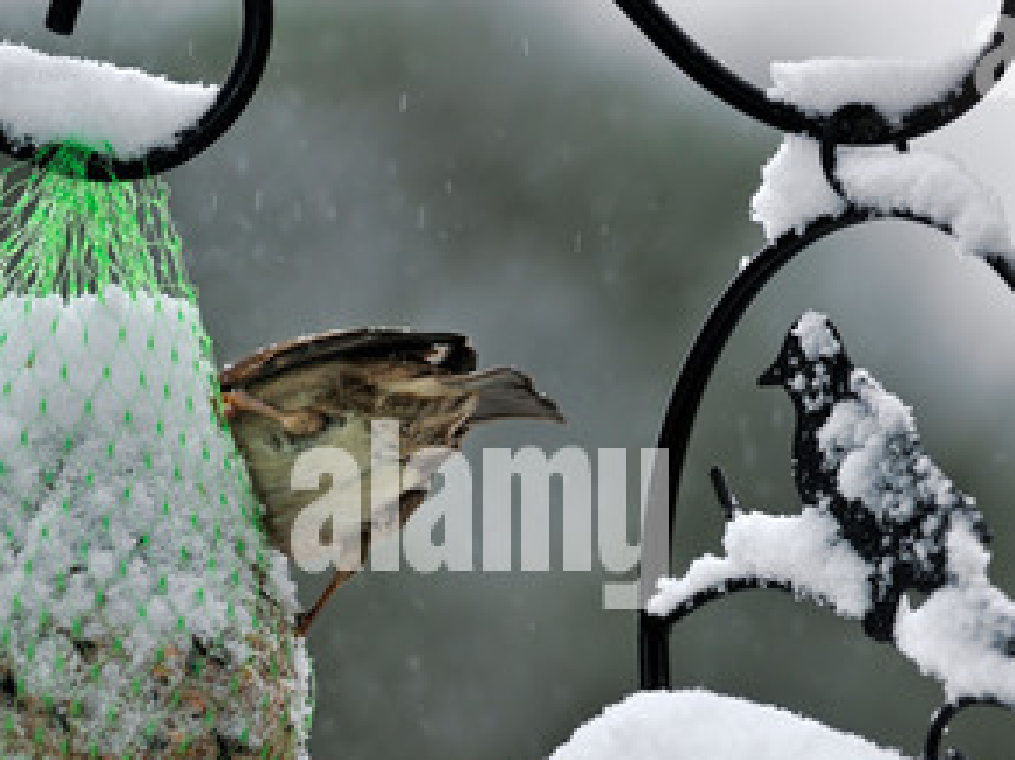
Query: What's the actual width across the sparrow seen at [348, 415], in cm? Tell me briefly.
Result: Maybe 6.3 centimeters.
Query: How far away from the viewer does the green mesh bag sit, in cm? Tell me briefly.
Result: Looks like 91.5 centimeters.
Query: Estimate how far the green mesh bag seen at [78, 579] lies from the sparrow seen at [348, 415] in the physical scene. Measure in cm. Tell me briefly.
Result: 9.6 centimeters or so.
